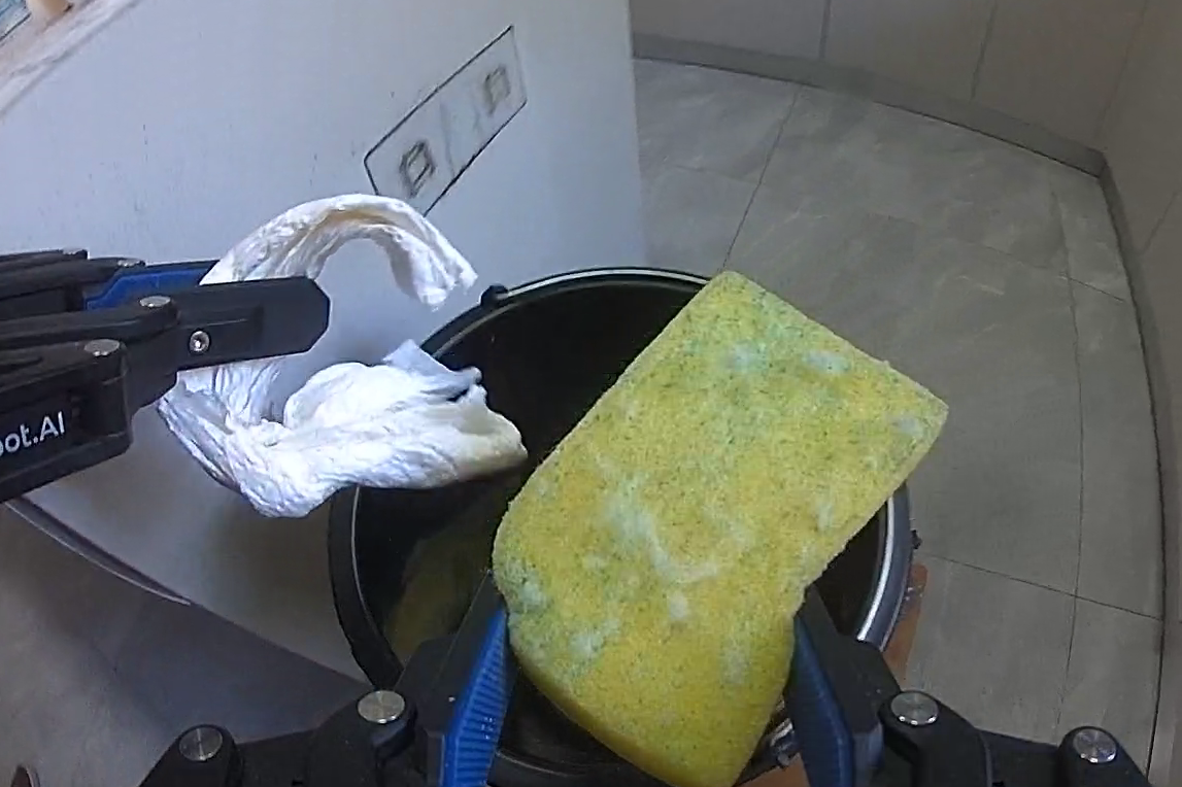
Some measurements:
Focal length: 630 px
**From the middle of the image, which direction, left or right, should a sideways sweep go so that it reaches the border having never met the towel @ (348, 424)?**
Right

**If we cropped this photo down to only its left half, would the part of the towel @ (348, 424) still be in it?**
Yes

